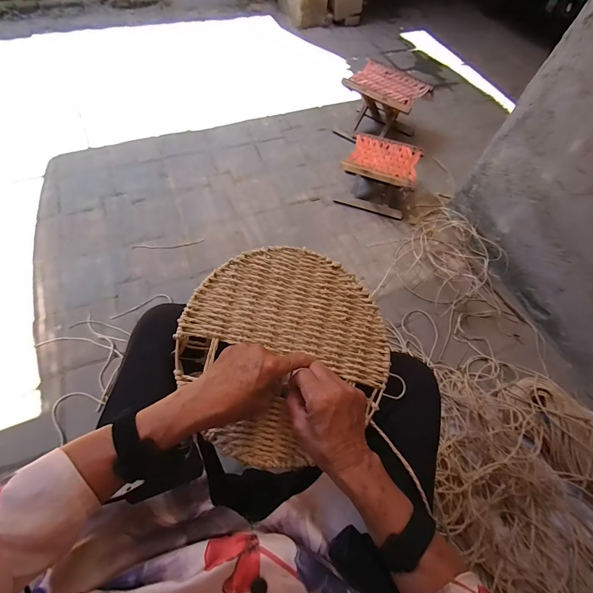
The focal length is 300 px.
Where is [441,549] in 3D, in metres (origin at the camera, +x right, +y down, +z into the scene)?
(0.137, 0.238, 0.286)

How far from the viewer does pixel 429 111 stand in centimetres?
165.4

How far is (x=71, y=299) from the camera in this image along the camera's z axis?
3.185 feet

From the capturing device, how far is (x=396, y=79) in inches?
53.28

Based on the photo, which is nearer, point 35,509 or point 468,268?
point 35,509

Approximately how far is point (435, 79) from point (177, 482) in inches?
94.94

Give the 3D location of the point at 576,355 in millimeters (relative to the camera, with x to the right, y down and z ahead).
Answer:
(902, 189, 979)

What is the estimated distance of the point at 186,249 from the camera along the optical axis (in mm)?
1114

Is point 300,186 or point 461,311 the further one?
point 300,186

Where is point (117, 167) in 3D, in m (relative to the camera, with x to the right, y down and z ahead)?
(-0.748, -0.541, 1.272)

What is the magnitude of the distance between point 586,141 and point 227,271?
3.291ft

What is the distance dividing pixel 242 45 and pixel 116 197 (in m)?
1.541

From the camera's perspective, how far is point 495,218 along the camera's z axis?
110.9 cm

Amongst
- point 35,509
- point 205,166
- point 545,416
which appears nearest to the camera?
point 35,509

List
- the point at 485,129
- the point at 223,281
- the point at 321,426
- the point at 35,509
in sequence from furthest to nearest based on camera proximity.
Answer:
1. the point at 485,129
2. the point at 223,281
3. the point at 321,426
4. the point at 35,509

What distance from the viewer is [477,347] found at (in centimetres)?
102.6

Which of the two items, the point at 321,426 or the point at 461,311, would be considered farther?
the point at 461,311

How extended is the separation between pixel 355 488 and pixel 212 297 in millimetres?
276

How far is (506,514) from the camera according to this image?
2.560ft

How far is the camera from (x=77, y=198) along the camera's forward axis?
1.173 m

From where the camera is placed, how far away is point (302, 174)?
1370mm

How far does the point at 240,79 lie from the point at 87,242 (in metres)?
1.570

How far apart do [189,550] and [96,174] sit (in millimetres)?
1417
